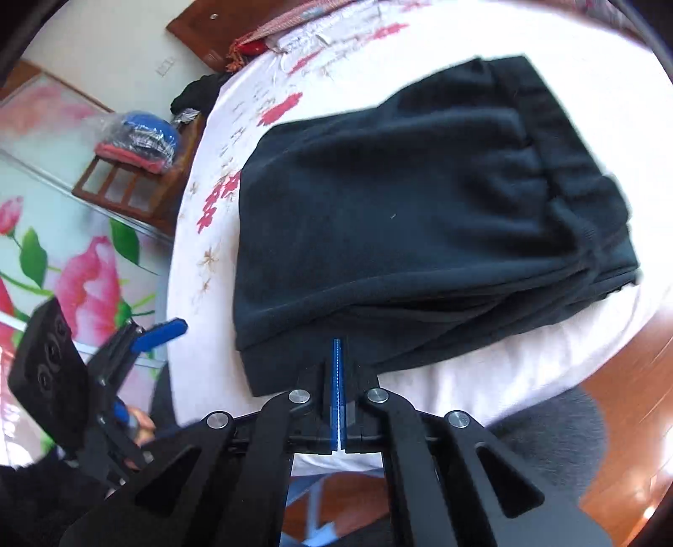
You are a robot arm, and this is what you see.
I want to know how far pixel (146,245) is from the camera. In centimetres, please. 119.9 centimetres or so.
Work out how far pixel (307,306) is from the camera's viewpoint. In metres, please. It's roughly 0.147 metres from the lens.
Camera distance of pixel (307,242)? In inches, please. 6.5 inches from the camera.
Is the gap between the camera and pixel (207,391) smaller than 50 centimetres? yes
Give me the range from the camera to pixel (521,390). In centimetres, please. Around 12.7 centimetres.
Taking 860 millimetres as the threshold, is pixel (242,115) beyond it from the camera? no
